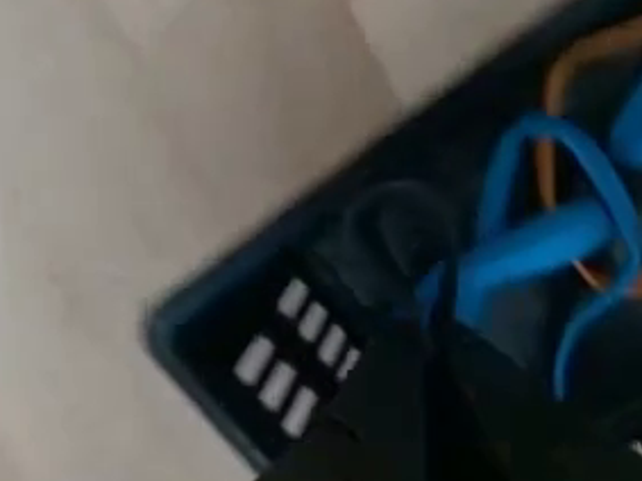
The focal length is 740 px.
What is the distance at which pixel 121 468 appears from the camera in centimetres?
20.1

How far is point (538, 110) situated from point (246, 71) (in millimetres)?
64

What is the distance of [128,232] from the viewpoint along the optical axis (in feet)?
0.587

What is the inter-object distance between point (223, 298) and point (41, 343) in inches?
3.48

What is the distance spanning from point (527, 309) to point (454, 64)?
5.8 cm

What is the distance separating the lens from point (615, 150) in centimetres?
15.3

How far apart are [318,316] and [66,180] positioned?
0.068 m

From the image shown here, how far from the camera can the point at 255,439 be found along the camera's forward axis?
0.432 feet

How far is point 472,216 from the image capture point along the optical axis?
0.164 m

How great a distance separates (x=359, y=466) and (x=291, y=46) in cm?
11.4

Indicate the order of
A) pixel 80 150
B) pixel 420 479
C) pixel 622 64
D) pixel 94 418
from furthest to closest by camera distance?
pixel 94 418, pixel 80 150, pixel 622 64, pixel 420 479

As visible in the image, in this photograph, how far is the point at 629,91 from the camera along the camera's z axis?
0.495ft

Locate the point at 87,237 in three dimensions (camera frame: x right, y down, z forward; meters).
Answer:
(-0.056, -0.001, 0.181)

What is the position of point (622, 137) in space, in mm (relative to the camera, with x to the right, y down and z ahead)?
(63, -22, 151)

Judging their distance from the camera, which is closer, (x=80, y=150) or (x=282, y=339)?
(x=282, y=339)

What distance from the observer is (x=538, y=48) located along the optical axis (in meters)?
0.103

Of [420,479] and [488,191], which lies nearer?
[420,479]

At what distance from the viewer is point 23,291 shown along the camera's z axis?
0.188m

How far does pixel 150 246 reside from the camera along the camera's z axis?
0.587 ft

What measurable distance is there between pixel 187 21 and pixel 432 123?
0.076 m

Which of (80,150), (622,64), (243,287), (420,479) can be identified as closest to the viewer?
(420,479)

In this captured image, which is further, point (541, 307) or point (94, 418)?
point (94, 418)

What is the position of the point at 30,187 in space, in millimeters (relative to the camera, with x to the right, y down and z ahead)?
(-69, -13, 179)
